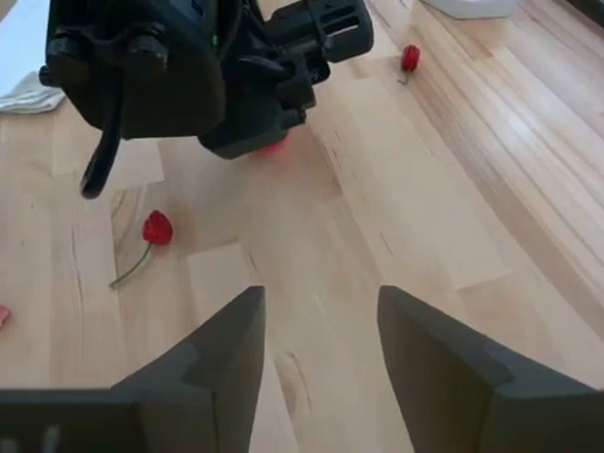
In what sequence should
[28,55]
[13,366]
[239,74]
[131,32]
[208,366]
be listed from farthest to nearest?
[28,55], [13,366], [239,74], [131,32], [208,366]

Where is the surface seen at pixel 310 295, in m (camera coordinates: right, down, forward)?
(0.006, 0.049, 0.291)

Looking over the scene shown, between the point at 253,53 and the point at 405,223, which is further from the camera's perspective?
the point at 405,223

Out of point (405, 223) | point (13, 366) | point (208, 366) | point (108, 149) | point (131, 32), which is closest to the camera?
point (208, 366)

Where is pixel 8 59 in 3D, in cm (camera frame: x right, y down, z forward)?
(-30.6, -17.4, 41.3)

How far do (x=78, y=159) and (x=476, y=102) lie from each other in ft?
1.25

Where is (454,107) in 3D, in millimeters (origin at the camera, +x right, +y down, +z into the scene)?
(151, -118, 408)

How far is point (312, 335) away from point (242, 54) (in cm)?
18.1

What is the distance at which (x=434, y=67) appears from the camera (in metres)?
0.44

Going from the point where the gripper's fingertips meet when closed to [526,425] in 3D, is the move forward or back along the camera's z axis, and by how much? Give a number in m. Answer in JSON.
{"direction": "back", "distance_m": 0.058}

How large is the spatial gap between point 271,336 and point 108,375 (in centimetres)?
10.7

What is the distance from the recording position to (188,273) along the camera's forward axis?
297mm

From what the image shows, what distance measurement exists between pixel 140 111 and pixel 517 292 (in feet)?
0.90

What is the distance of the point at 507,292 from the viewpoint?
297mm

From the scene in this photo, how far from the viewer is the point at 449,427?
0.07m

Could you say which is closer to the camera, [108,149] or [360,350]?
[108,149]

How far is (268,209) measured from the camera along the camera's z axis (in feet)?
1.09

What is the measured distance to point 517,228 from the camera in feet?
1.08

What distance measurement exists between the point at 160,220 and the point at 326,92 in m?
0.21

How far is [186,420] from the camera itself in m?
0.04

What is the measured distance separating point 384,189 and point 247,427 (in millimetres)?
287

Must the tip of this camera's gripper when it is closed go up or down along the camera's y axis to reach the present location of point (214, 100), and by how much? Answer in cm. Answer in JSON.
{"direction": "up", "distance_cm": 7.3}

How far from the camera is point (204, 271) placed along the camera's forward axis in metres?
0.30

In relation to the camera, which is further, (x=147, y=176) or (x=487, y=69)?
(x=487, y=69)

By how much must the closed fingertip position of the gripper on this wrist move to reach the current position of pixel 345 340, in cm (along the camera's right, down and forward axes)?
(2.2, 5.7, 16.4)

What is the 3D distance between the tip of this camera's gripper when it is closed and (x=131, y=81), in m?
0.12

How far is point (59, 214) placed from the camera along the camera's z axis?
1.060ft
